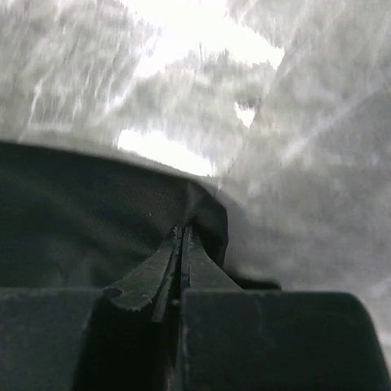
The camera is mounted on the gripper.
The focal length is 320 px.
Input: How far is the shirt seen at [43, 220] from where the picture was taken?
Output: 7.7 inches
Input: From this vantage point, how far off is point [378, 100]?
Output: 5.0 inches
Input: Which one is deeper in the image, point [355, 137] or point [35, 98]?
Output: point [35, 98]
Input: Tell me how far it is between the shirt seen at [43, 220] and point [362, 221].
Output: 6.9 inches
Input: So how far away from us is point [362, 221] in this picture?
Output: 5.7 inches
Input: If I'm looking through this camera, how far away is point [285, 250]?
Output: 6.3 inches
